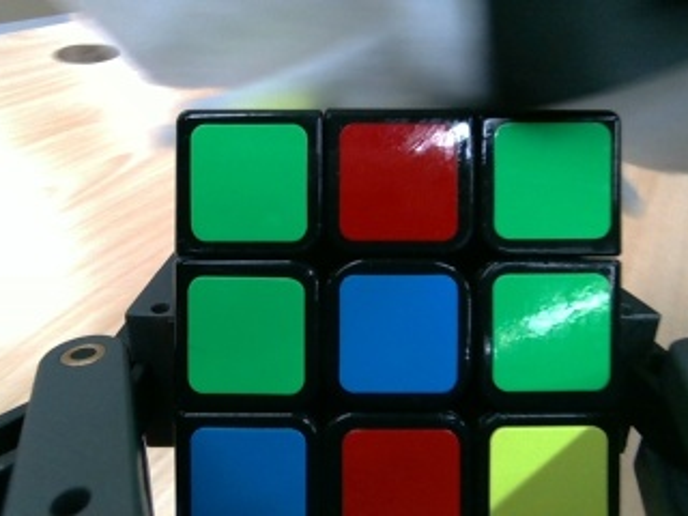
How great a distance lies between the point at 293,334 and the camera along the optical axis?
0.224 ft

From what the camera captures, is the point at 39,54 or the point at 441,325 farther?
the point at 39,54

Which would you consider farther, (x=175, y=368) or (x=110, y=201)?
(x=110, y=201)

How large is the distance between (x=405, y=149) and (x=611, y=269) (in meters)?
0.035

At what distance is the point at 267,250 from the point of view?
0.068 meters

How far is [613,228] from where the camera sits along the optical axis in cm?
7.0

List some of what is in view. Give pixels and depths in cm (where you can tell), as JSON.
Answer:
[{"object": "scrambled puzzle cube", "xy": [396, 323], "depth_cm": 6.9}, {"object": "blurred wipe", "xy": [314, 50]}]

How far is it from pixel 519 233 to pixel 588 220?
10mm

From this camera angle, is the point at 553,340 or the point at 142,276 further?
the point at 142,276

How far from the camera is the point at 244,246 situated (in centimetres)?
6.8

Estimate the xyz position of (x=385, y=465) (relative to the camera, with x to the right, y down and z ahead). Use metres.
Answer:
(0.006, 0.031, 0.069)

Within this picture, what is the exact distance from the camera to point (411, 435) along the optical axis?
69 millimetres

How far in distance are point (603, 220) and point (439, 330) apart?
0.028 m

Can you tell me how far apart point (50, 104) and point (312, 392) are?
1.111 feet

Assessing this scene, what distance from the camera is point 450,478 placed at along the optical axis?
0.069 meters

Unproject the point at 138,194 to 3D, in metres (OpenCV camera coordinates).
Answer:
(-0.112, -0.035, 0.247)

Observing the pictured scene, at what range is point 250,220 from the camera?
6.8 cm

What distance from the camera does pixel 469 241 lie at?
69mm
